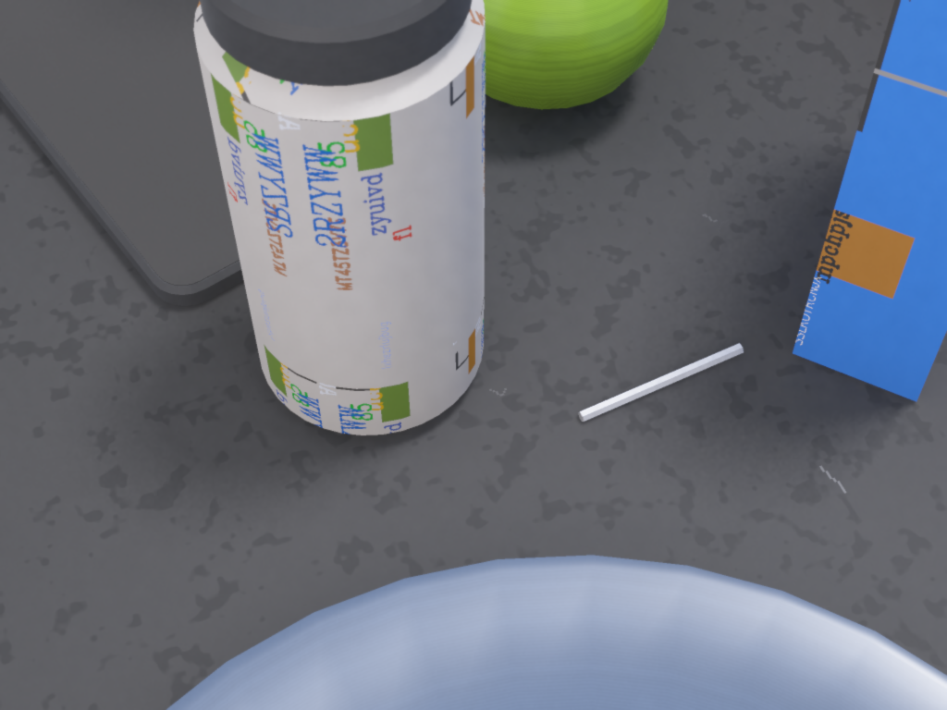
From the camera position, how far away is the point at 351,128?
0.966 ft

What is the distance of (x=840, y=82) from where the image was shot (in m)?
0.467

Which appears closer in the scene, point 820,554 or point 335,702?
point 335,702

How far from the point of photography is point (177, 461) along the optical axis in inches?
15.23

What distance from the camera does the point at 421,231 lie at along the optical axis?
32.7 cm

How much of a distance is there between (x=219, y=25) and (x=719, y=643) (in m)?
0.174

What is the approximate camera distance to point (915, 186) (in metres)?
0.340

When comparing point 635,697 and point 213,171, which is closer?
point 635,697

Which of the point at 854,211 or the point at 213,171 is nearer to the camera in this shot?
the point at 854,211

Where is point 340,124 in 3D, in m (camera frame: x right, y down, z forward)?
(-0.026, -0.045, 0.293)

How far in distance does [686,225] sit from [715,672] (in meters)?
0.145

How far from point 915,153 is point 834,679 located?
11.9 centimetres

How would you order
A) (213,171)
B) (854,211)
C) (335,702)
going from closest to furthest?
(335,702), (854,211), (213,171)

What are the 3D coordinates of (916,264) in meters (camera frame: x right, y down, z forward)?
(0.106, -0.022, 0.359)

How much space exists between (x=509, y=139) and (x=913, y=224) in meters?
0.143

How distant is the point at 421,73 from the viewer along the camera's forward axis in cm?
29.5

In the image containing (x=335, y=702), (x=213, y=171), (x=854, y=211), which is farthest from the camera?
(x=213, y=171)

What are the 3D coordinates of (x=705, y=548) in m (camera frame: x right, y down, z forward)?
(0.057, 0.048, 0.372)

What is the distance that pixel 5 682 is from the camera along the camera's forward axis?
0.351 meters

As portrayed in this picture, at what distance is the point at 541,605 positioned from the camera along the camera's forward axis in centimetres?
34.4

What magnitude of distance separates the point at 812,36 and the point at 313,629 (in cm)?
26.0

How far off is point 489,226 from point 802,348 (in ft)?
0.315

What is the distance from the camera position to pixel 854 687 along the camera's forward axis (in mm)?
333
